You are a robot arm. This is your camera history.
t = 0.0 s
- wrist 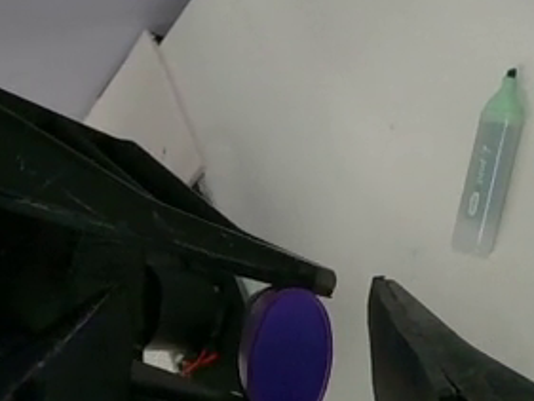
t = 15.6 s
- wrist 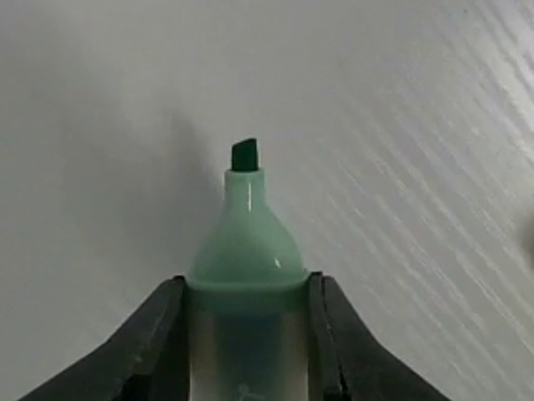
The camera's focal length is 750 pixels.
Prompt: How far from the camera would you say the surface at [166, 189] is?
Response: 6.5 inches

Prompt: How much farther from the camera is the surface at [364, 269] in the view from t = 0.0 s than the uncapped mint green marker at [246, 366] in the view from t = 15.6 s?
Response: 12.9 inches

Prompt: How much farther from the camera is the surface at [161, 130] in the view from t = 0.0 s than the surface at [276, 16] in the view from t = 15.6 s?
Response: 20.0 inches

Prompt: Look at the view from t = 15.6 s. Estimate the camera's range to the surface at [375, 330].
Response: 6.7 inches

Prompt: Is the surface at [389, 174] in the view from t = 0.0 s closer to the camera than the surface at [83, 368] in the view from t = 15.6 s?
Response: No

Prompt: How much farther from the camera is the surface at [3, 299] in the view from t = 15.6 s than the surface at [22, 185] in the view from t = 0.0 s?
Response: 0.9 inches

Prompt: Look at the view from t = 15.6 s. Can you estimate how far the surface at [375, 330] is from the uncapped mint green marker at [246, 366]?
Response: 1.7 inches

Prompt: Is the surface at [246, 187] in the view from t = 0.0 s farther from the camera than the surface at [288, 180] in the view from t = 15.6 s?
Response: Yes

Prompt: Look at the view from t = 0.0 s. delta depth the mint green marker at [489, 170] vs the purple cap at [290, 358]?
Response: 9.4 inches

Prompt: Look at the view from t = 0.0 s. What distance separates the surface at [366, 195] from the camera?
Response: 18.7 inches

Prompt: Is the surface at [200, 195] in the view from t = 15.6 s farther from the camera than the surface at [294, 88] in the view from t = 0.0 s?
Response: No

